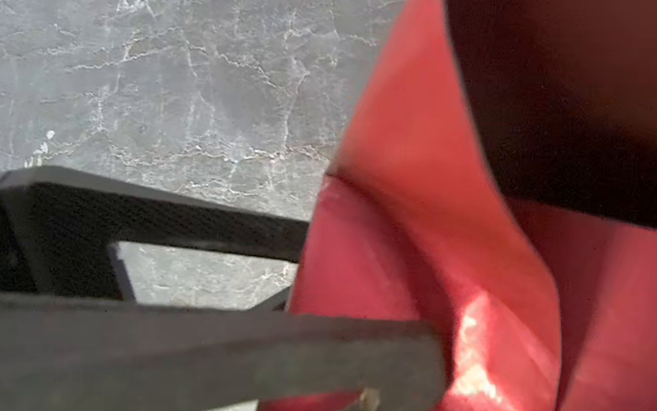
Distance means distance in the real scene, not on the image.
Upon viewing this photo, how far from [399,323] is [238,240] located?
6.0 cm

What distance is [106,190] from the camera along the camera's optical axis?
0.144 meters

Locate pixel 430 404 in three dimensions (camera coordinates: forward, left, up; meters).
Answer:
(0.103, -0.020, -0.036)

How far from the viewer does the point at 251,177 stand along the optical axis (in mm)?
316

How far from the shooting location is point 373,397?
100 millimetres

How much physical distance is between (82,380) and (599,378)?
0.253 ft

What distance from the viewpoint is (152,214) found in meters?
0.146

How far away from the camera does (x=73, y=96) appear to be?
1.360 feet

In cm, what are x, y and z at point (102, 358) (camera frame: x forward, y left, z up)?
(7.9, 2.8, -1.9)

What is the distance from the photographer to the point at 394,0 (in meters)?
0.277

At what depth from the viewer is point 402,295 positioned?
0.365 feet

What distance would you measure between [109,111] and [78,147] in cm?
3.4

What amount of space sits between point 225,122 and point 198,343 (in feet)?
0.847

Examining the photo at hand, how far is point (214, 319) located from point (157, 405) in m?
0.014

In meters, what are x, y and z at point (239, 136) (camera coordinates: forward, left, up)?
(0.325, 0.044, 0.035)

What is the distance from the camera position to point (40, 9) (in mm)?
446

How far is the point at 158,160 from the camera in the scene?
36.1 cm

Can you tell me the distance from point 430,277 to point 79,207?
84mm
